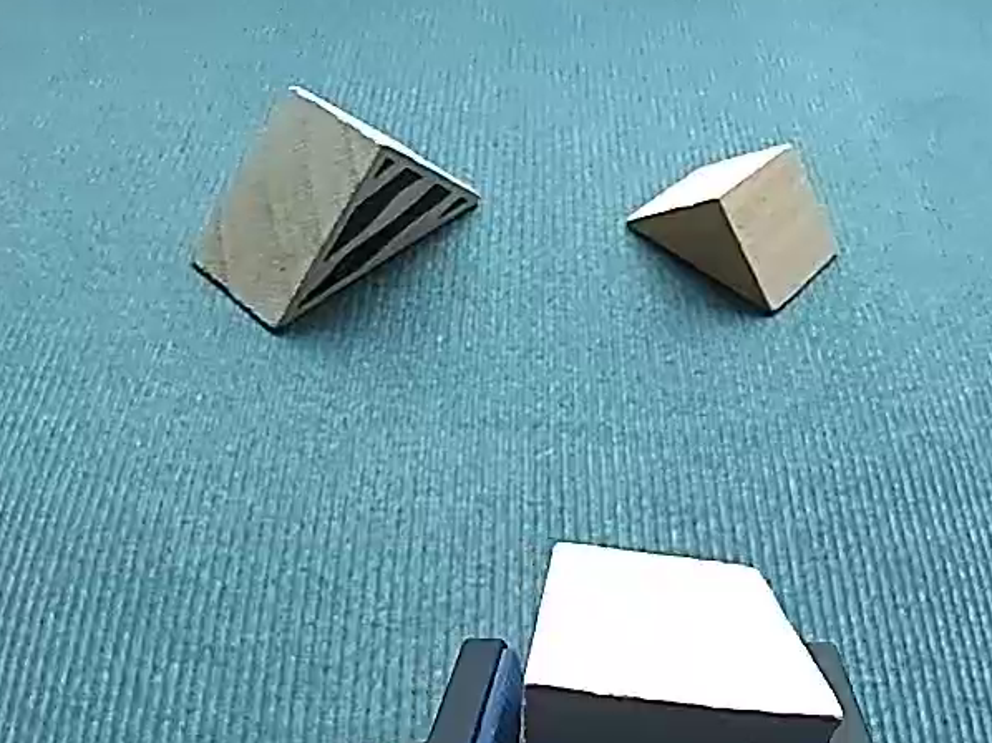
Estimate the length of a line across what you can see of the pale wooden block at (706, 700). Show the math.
Actual span ≈ 3.0 cm
Opposite edges: (525, 677), (841, 718)
Apparent span = √((841 - 525)² + (718 - 677)²) = 319 px
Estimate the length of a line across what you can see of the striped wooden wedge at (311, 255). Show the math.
Actual span ≈ 4.3 cm
Opposite edges: (267, 327), (386, 135)
Apparent span = √((386 - 267)² + (327 - 135)²) = 226 px
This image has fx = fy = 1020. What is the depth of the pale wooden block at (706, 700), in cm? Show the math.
Distance = focal length · actual span / apparent span = 1020 · 3.0 / 319 = 9.6 cm
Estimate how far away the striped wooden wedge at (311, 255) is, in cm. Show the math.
Distance = focal length · actual span / apparent span = 1020 · 4.3 / 226 = 19.4 cm
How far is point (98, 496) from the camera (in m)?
0.16
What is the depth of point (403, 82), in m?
0.25
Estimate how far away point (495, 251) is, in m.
0.21
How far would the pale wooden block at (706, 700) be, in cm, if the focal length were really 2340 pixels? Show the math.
Distance = focal length · actual span / apparent span = 2340 · 3.0 / 319 = 22.0 cm
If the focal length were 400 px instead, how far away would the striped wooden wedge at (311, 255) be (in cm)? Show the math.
Distance = focal length · actual span / apparent span = 400 · 4.3 / 226 = 7.6 cm
